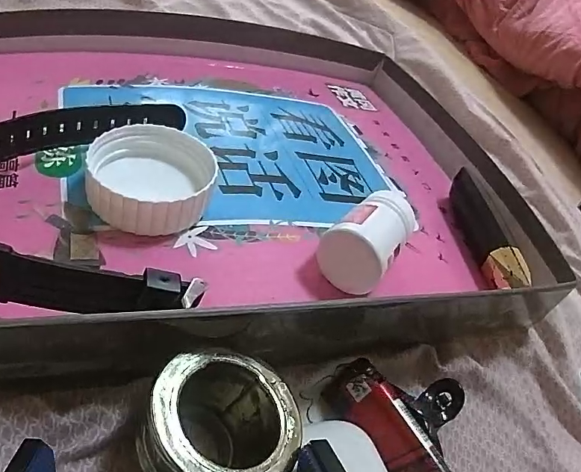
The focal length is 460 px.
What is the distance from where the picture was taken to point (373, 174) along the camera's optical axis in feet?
0.841

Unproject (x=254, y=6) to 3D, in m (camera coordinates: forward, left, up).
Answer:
(0.444, 0.024, 0.243)

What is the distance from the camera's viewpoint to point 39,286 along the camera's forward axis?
11.2cm

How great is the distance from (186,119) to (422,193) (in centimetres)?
13.9

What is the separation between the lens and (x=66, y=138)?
6.88 inches

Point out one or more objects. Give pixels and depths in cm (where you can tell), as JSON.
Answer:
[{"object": "white bottle", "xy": [362, 246], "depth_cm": 16.4}, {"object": "shallow grey box", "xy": [113, 339], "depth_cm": 10.6}, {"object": "white lid", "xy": [150, 182], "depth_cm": 17.0}, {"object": "metal ring", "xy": [220, 432]}, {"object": "red marker", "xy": [403, 451], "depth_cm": 13.5}, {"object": "black-gold tube", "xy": [485, 238], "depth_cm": 22.8}]

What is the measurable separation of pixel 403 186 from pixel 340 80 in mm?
126

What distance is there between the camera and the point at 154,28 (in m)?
0.268

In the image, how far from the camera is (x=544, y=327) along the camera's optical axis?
0.771 ft

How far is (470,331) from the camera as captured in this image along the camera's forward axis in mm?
196

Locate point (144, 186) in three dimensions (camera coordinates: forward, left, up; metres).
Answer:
(0.167, 0.054, 0.020)

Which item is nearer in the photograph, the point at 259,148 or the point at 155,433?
the point at 155,433

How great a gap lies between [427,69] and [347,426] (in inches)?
16.72

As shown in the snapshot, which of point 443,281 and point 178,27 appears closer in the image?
point 443,281

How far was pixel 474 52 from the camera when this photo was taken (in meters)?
0.758

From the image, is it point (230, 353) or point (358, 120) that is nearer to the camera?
point (230, 353)

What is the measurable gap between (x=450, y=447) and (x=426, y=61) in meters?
0.418

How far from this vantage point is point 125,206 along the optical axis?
0.495 feet
